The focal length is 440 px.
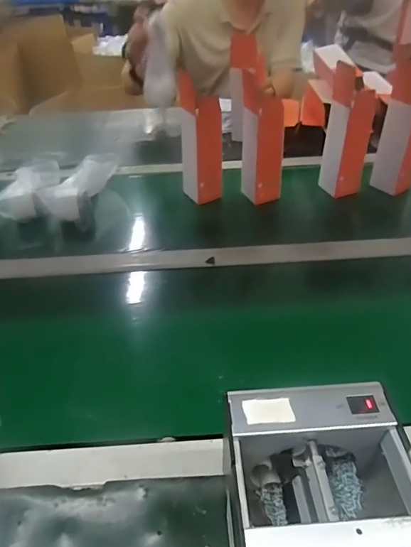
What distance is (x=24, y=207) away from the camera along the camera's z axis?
2.658 feet

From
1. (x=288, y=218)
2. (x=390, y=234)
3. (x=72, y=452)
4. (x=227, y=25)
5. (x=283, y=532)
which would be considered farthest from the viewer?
(x=227, y=25)

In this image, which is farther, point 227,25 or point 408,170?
point 227,25

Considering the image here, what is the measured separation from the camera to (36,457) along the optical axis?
1.482ft

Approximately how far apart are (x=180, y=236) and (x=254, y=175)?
320 millimetres

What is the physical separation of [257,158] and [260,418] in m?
0.574

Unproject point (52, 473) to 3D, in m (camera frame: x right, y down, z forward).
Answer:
(-0.154, 0.201, 0.437)

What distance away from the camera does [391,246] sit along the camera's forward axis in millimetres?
687

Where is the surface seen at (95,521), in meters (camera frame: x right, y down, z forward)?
(-0.101, 0.229, 0.402)

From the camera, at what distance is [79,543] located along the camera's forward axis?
1.280 feet

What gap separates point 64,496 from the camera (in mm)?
419

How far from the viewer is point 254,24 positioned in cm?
123.3

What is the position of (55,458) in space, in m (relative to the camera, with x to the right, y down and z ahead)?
(-0.155, 0.192, 0.451)

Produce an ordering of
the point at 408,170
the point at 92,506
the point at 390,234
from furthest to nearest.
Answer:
the point at 390,234
the point at 408,170
the point at 92,506

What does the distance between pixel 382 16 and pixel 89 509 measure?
1.403 meters

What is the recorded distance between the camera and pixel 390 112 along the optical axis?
0.806 m

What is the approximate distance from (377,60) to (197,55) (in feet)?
1.755

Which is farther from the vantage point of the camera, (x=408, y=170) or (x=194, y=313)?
(x=194, y=313)

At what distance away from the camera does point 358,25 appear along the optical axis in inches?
51.51

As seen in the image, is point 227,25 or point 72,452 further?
point 227,25

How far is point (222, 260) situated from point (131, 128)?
26.27 inches

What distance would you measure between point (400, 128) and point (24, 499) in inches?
32.07

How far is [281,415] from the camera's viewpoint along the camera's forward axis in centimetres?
32.2
